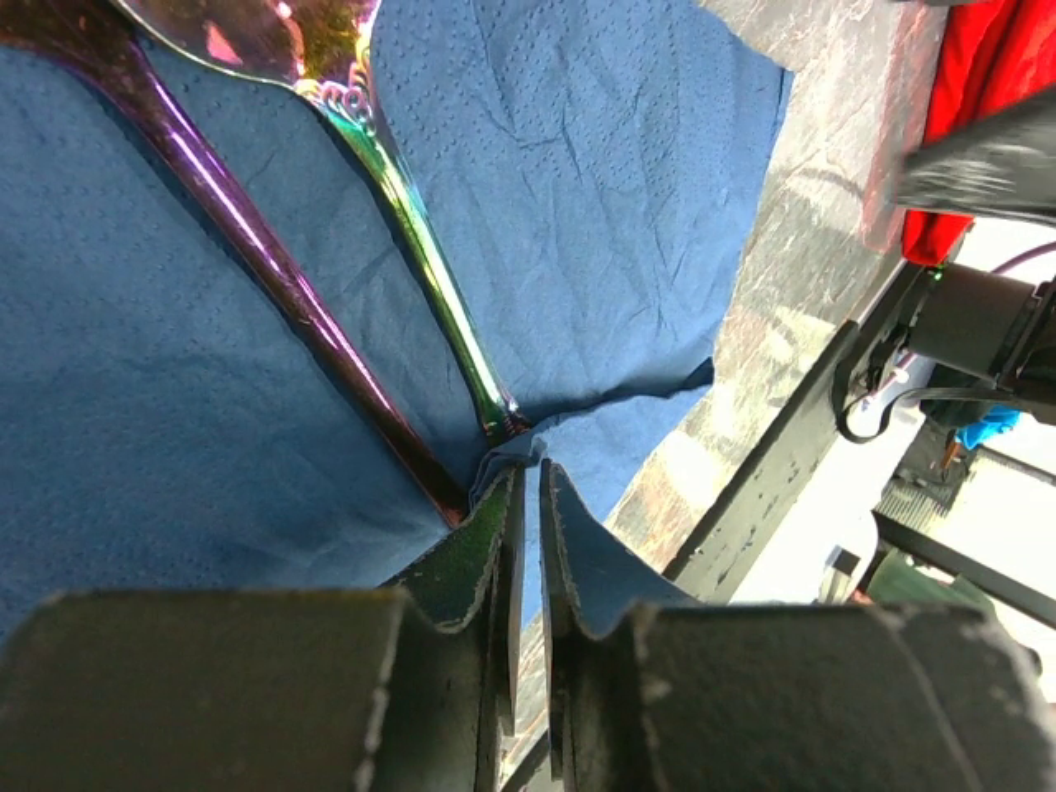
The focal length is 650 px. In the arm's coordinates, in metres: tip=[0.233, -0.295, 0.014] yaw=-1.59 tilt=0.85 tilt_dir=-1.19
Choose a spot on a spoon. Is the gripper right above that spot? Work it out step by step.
Spoon: at (78, 33)
Where the gripper would land: (526, 477)
Offset right in the picture ≈ -0.060 m
Offset up in the picture ≈ 0.093 m
Picture right, in the arm's axes = (cos(yaw), sin(yaw)) = (cos(-1.59), sin(-1.59)) = (-0.019, -1.000)
Picture up, in the arm's axes = (-sin(yaw), cos(yaw)) = (1.000, -0.019)
Move = offset right × picture right + offset up × picture up = -0.060 × (-0.019, -1.000) + 0.093 × (1.000, -0.019) = (0.094, 0.058) m
Goal = tip + move = (0.233, -0.295) + (0.094, 0.058) = (0.327, -0.237) m
Distance to move = √(0.094² + 0.058²) = 0.110 m
Lined up (within 0.02 m)? 0.110 ≥ 0.02, so no
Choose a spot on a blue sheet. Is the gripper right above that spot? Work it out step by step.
Blue sheet: at (588, 139)
Where the gripper would land: (526, 477)
Offset right in the picture ≈ 0.023 m
Offset up in the picture ≈ 0.070 m
Picture right, in the arm's axes = (cos(yaw), sin(yaw)) = (cos(-1.59), sin(-1.59)) = (-0.019, -1.000)
Picture up, in the arm's axes = (-sin(yaw), cos(yaw)) = (1.000, -0.019)
Move = offset right × picture right + offset up × picture up = 0.023 × (-0.019, -1.000) + 0.070 × (1.000, -0.019) = (0.070, -0.024) m
Goal = tip + move = (0.233, -0.295) + (0.070, -0.024) = (0.303, -0.319) m
Distance to move = √(0.070² + (-0.024)²) = 0.074 m
Lined up (within 0.02 m)? 0.074 ≥ 0.02, so no
